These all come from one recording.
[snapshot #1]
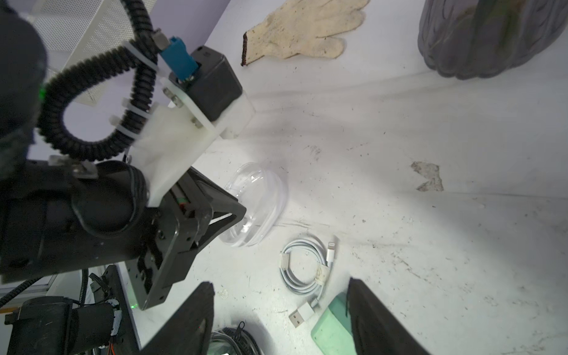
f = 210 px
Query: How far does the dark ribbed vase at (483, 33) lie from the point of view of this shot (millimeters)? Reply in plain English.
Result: Its depth is about 174 millimeters.
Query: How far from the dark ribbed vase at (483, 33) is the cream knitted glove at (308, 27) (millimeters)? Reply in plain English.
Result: My estimate is 226 millimeters.
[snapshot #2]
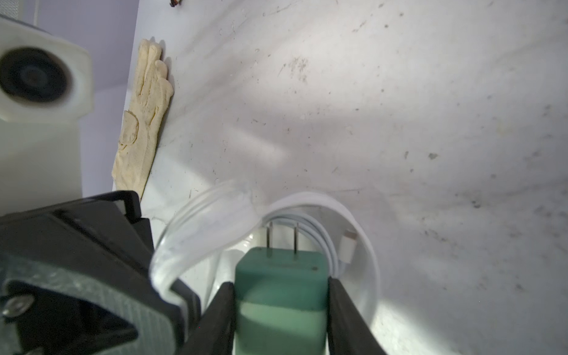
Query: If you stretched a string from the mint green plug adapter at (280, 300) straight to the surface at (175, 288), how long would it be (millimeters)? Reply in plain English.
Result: 39 millimeters
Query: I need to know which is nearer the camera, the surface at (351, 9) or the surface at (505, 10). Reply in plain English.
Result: The surface at (505, 10), by the look of it.
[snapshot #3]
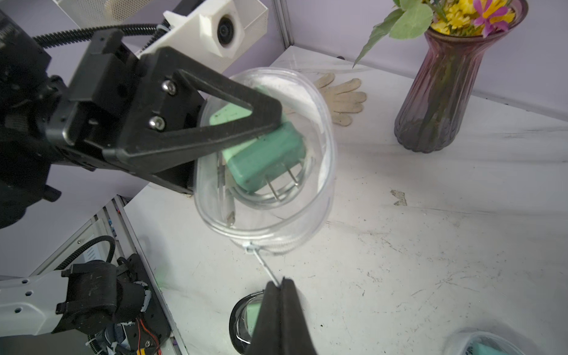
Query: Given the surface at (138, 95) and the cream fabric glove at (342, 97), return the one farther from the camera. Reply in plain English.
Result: It would be the cream fabric glove at (342, 97).
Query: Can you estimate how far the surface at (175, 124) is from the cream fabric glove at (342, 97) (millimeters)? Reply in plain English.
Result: Around 488 millimeters.
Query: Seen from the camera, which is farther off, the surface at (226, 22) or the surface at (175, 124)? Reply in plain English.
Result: The surface at (226, 22).
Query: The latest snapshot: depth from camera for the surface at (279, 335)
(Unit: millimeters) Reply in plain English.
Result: About 67 millimeters.
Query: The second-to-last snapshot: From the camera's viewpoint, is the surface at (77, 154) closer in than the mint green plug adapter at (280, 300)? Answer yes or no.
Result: No
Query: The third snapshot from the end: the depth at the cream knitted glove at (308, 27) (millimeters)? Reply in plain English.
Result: Approximately 325 millimeters.
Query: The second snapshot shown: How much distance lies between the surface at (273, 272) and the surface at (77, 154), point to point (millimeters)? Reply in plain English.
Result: Looks like 121 millimeters.
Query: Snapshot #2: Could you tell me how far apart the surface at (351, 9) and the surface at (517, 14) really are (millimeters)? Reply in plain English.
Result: ~74 millimeters
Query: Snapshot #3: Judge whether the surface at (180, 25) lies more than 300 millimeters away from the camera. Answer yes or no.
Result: No
